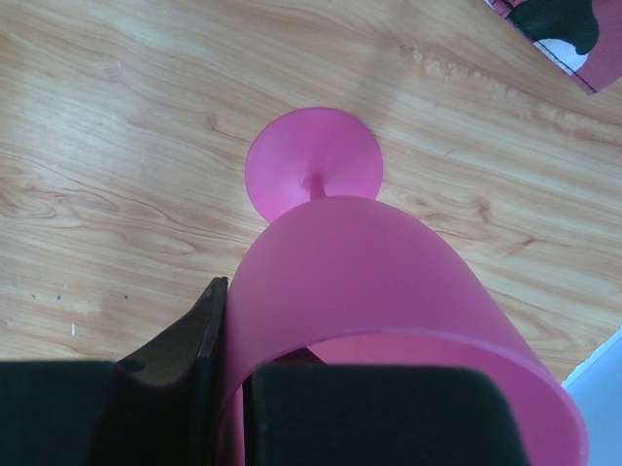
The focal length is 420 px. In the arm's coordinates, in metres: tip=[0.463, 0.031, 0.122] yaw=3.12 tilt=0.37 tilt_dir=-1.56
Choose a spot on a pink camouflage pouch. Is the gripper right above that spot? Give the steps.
Pink camouflage pouch: pixel (596, 36)
Spot straight below the gripper: (245, 184)
Gap right in the picture ≈ 0.144 m
Gap up in the picture ≈ 0.077 m
Picture right, in the arm's axes = (cos(yaw), sin(yaw)) = (cos(3.12), sin(3.12)) = (-1.000, 0.022)
Picture up, in the arm's axes = (-sin(yaw), cos(yaw)) = (-0.022, -1.000)
Move = gap right · picture right + gap up · picture up = 0.144 · (-1.000, 0.022) + 0.077 · (-0.022, -1.000) = (-0.146, -0.074) m
Target = tip + move = (0.463, 0.031) + (-0.146, -0.074) = (0.317, -0.043) m
Distance to move = √((-0.146)² + (-0.074)²) = 0.164 m
Lined up (within 0.02 m)? 0.164 ≥ 0.02, so no
